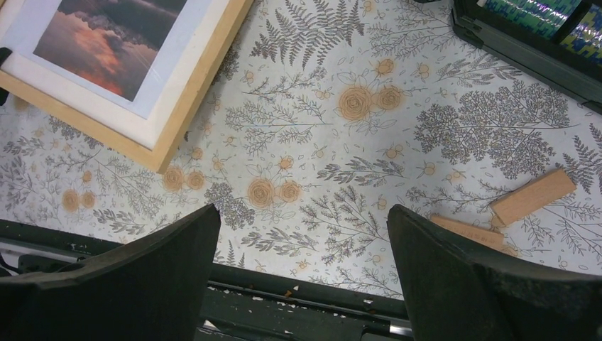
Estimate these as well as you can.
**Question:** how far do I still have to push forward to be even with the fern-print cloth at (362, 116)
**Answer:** Something like 21.8 centimeters.

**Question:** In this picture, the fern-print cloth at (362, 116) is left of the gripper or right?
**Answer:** Right, judging by the image.

